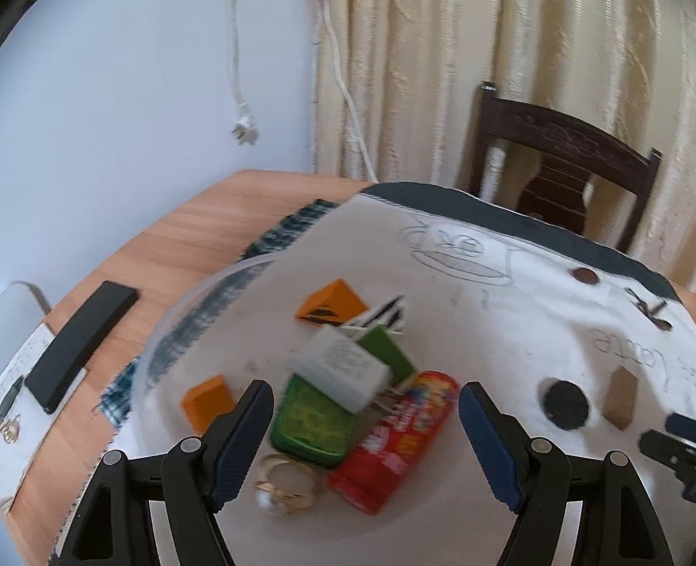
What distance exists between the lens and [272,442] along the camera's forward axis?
0.433 ft

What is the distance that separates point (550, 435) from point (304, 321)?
8.04 inches

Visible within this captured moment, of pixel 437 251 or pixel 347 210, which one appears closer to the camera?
pixel 437 251

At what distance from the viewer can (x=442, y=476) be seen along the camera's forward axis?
0.14m

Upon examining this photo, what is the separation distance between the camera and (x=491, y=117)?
478 millimetres

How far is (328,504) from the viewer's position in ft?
0.42

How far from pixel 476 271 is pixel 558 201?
0.37 metres

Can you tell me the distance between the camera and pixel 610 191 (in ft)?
1.48

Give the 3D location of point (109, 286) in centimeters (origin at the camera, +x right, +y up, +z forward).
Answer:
(-26.8, 0.2, 25.7)

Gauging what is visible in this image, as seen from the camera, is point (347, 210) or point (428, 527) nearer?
point (428, 527)

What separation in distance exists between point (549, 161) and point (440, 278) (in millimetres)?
421

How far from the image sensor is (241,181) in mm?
508

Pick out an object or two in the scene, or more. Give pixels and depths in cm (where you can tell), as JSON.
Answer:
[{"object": "gold pearl ring", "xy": [286, 483]}, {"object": "white box", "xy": [342, 368], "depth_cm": 14.5}, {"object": "clear plastic bowl", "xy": [169, 324]}, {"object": "black phone", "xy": [80, 346]}, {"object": "red tube", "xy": [397, 443], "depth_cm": 13.0}]

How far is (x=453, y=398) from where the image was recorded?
0.495 ft

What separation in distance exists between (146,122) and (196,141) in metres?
0.12

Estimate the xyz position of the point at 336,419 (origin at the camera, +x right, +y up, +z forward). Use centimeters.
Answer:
(-0.6, -7.1, 14.5)

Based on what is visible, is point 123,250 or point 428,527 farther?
point 123,250

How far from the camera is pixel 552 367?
7.69 inches
